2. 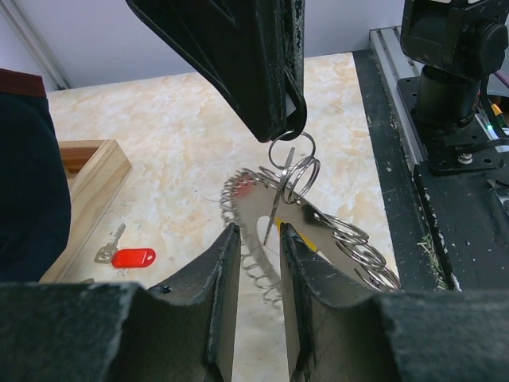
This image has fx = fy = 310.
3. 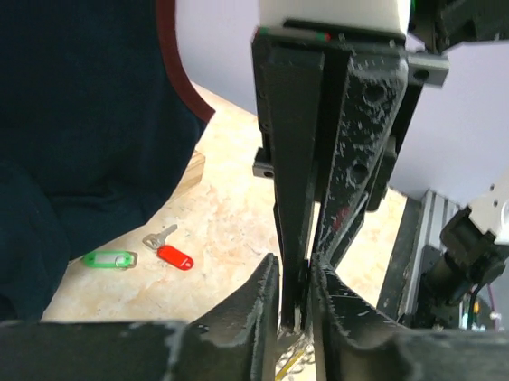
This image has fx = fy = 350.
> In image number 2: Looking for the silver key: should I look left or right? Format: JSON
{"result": "left"}
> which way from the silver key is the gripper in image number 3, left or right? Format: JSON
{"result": "right"}
